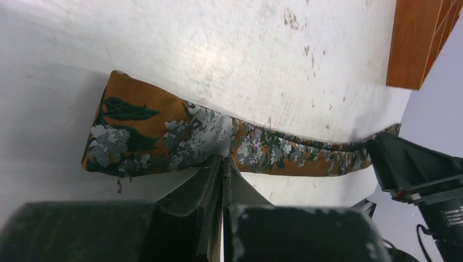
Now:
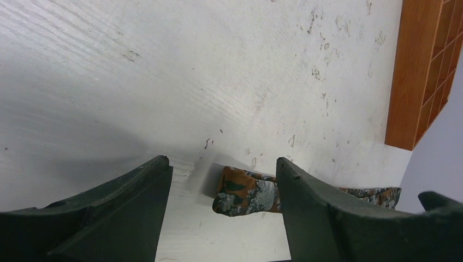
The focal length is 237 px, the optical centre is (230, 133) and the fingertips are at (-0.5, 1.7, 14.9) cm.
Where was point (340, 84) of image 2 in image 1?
[329, 27]
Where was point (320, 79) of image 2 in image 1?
[298, 28]
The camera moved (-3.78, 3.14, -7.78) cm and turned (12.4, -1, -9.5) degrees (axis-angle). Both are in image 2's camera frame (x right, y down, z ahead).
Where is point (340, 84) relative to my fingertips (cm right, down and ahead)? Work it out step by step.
Same point in image 1: (329, 27)
Lens distortion: small
Without the rotation = (329, 27) rotated by (-12.4, 1, 9.5) degrees = (339, 100)
Parallax in y = 100 - 84 = 16 px
Pixels from centre = 100 - 133 = -33 px
Depth = (focal length * move down - pixels from centre * move ahead) / parallax = (237 * 3.14 - (-33) * (-7.78)) / 16 = (744.18 - 256.74) / 16 = 487.44 / 16 = 30.5 cm
Right of the camera ≈ 14.3 cm
Down from the camera ≈ -6.3 cm
Offset = (right, down, depth) - fingertips = (14.3, -6.3, 30.5) - (-0.5, 1.7, 14.9) = (14.8, -8.0, 15.6) cm
Would closing now pinch that exact spot? no
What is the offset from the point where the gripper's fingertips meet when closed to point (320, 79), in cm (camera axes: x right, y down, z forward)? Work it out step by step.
Same point in image 1: (298, 28)
Lens distortion: small
Without the rotation = (298, 28) rotated by (-12.4, 1, 9.5) degrees = (309, 96)
Parallax in y = 96 - 79 = 17 px
Pixels from centre = 96 - 133 = -37 px
Depth = (focal length * move down - pixels from centre * move ahead) / parallax = (237 * 3.14 - (-37) * (-7.78)) / 17 = (744.18 - 287.86) / 17 = 456.32 / 17 = 26.8 cm
Right of the camera = (x - centre x) * depth / focal length = (320 - 230) * 26.8 / 237 = 10.2 cm
Down from the camera = (y - centre y) * depth / focal length = (79 - 133) * 26.8 / 237 = -6.1 cm
Offset = (right, down, depth) - fingertips = (10.2, -6.1, 26.8) - (-0.5, 1.7, 14.9) = (10.7, -7.8, 11.9) cm
Would closing now pinch that exact spot? no
